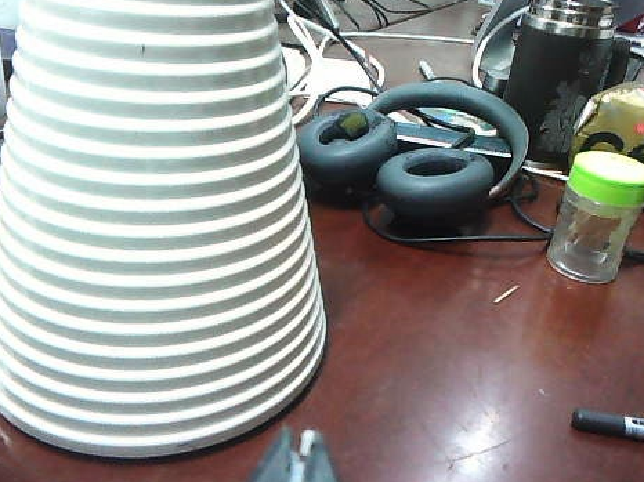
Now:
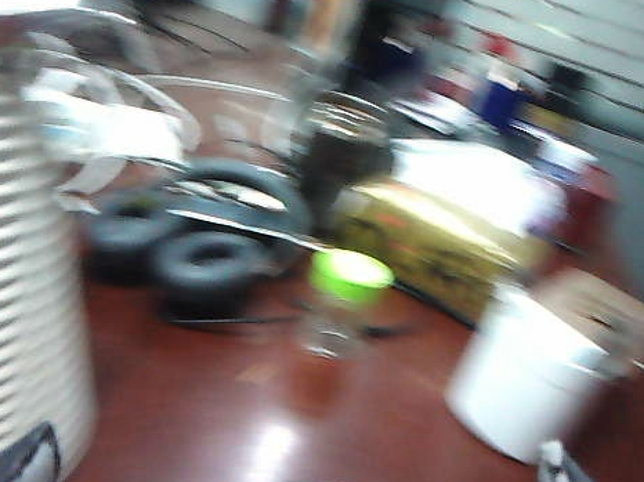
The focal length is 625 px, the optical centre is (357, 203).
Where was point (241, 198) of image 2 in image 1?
[452, 123]
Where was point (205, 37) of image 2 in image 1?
[386, 0]
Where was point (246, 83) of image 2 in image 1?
[434, 33]
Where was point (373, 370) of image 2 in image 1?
[642, 296]
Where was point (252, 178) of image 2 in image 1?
[463, 100]
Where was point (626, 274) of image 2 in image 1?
out of view
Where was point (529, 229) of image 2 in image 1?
out of view
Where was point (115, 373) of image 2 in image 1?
[345, 288]
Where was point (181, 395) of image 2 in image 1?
[419, 313]
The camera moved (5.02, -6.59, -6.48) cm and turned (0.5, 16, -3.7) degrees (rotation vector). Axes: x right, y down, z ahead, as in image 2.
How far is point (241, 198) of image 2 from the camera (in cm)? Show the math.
Same point in image 1: (452, 123)
Lens distortion: small
With the camera's turn undone = (452, 123) rotated by (-0.5, -16, 3.7) degrees = (281, 130)
Shift in y = 130 - 198 = -68 px
Pixels from centre = 130 - 203 = -73 px
Depth = (focal length * move down - pixels from centre * move ahead) / shift = (625 * (-6.59) - (-73) * (-6.48)) / (-68) = (-4118.75 - 473.04) / (-68) = -4591.79 / (-68) = 67.5 cm
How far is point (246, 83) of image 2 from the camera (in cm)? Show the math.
Same point in image 1: (434, 33)
Lens distortion: small
With the camera's turn undone = (434, 33) rotated by (-0.5, -16, 3.7) degrees = (269, 38)
Shift in y = 38 - 83 = -45 px
Pixels from centre = 38 - 203 = -165 px
Depth = (focal length * move down - pixels from centre * move ahead) / shift = (625 * (-6.59) - (-165) * (-6.48)) / (-45) = (-4118.75 - 1069.2) / (-45) = -5187.95 / (-45) = 115.3 cm
